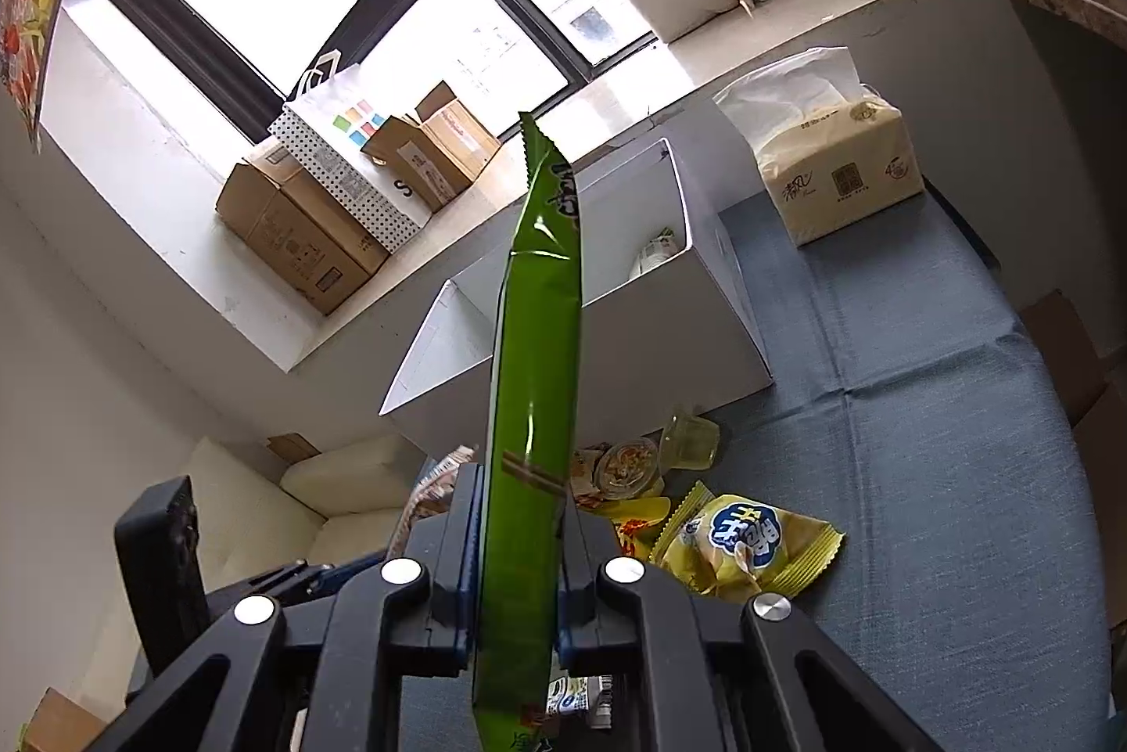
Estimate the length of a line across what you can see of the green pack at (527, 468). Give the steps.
Physical span ≈ 1.4 cm
Edge pixels: (486, 465), (568, 471)
Span in pixels = √((568 - 486)² + (471 - 465)²) = 82 px
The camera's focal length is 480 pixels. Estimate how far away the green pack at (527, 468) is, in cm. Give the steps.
Depth = focal length · physical span / span in pixels = 480 · 1.4 / 82 = 8.2 cm
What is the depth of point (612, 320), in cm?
27.7
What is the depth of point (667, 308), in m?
0.263
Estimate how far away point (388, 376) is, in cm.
88.5
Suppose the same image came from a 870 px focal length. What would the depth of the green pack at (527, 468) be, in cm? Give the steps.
Depth = focal length · physical span / span in pixels = 870 · 1.4 / 82 = 14.9 cm
